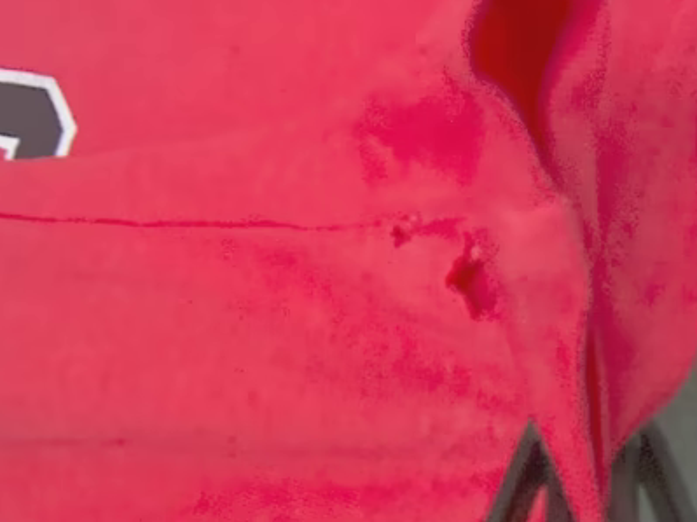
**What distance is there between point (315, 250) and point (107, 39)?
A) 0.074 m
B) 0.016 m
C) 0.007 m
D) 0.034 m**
A)

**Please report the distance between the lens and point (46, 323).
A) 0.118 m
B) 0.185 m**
B)

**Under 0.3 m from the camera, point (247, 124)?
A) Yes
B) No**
A)

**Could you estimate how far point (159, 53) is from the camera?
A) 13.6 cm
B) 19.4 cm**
B)

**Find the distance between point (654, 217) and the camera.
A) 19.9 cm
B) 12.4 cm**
B)

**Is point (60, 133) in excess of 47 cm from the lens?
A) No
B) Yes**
A)

